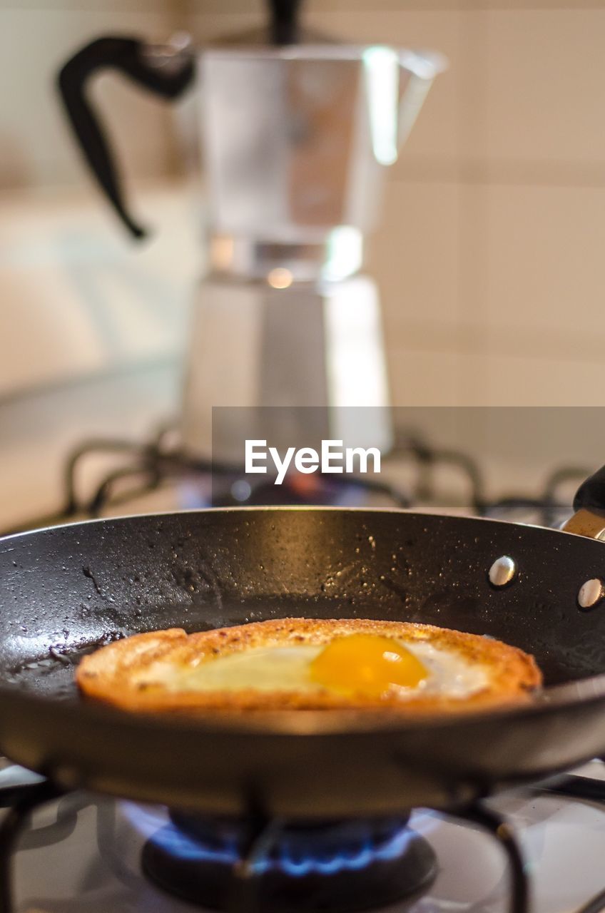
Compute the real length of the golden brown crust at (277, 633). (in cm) 11
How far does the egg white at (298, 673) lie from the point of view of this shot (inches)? 16
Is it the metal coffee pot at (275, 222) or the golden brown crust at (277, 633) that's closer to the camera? golden brown crust
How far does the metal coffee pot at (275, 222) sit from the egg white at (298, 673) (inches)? 12
